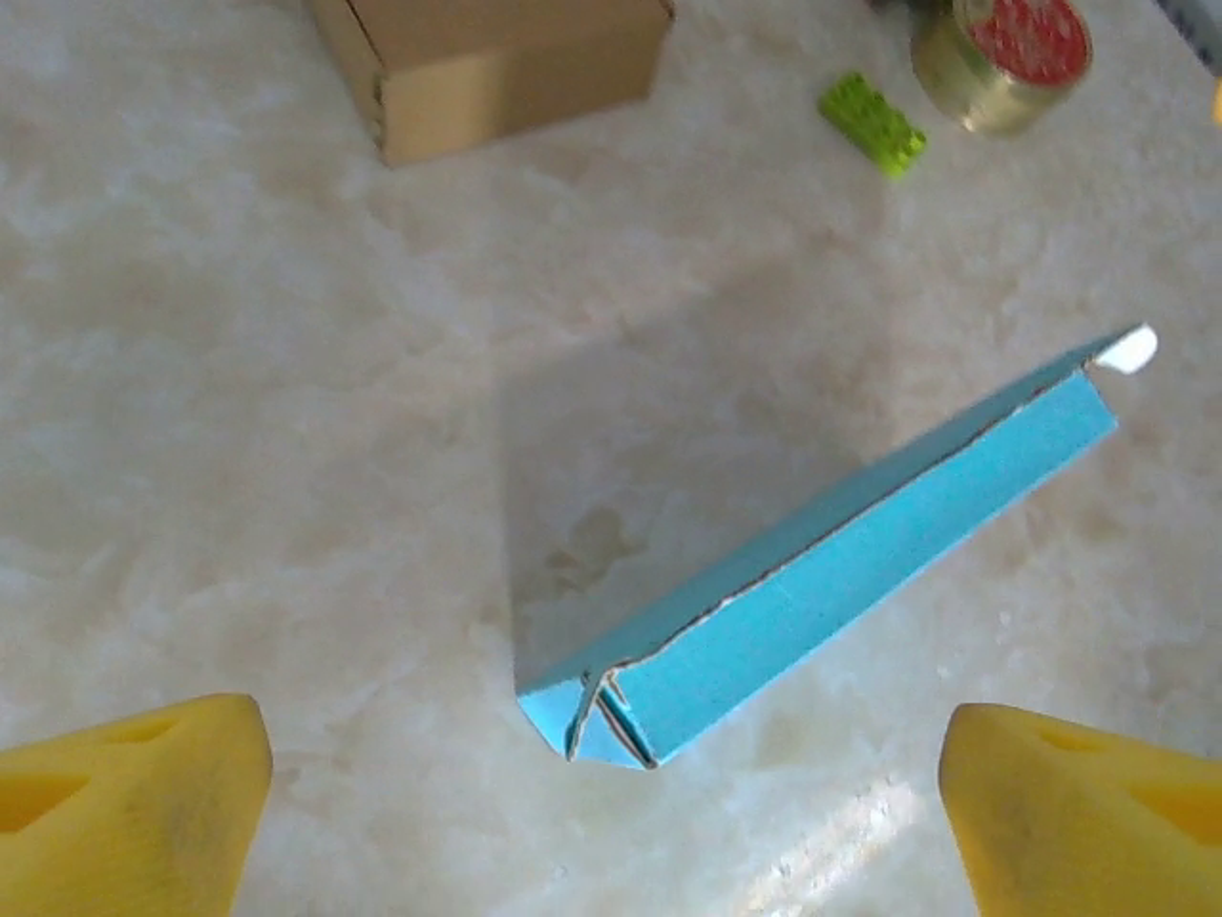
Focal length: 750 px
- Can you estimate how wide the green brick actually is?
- Approximately 3.2 cm
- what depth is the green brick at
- Approximately 42.8 cm
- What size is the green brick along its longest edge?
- Approximately 6.3 cm
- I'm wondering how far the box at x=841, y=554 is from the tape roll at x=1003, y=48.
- Approximately 38.8 cm
